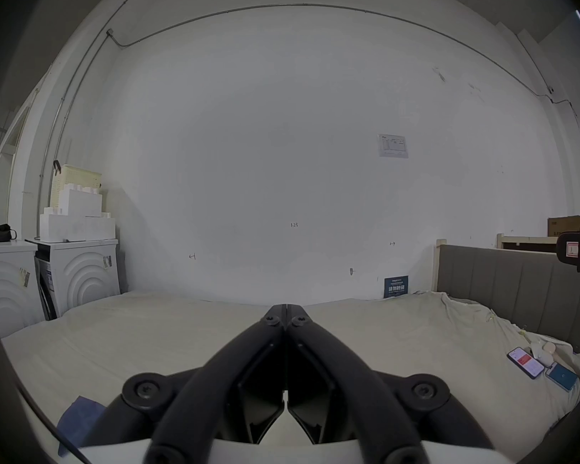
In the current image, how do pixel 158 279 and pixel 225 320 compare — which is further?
pixel 158 279

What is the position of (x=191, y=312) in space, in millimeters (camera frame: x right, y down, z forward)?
(-496, 415, 897)

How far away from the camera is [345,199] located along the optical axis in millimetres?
1154

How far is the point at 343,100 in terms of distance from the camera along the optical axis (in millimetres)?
1139

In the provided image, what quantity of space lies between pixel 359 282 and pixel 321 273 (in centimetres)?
24.4

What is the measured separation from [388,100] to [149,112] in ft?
6.053

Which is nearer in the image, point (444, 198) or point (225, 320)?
point (225, 320)

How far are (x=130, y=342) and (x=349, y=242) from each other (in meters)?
1.182

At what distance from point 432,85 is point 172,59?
2.306 metres

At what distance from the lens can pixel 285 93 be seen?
114.8 centimetres

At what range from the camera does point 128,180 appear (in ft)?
3.878

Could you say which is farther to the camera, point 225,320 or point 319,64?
point 319,64

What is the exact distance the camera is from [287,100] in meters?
1.149

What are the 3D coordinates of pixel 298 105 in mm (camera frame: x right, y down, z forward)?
(59, -827, 1147)

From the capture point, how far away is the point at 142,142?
1175 mm

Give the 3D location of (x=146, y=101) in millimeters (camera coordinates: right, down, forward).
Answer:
(-1206, -1073, 1169)

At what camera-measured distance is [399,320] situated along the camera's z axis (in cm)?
77.9

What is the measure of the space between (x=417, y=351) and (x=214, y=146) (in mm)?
1477

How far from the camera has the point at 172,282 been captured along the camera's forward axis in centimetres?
118.1

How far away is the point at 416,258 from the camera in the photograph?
1.148 meters

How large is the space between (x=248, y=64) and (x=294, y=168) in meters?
0.945
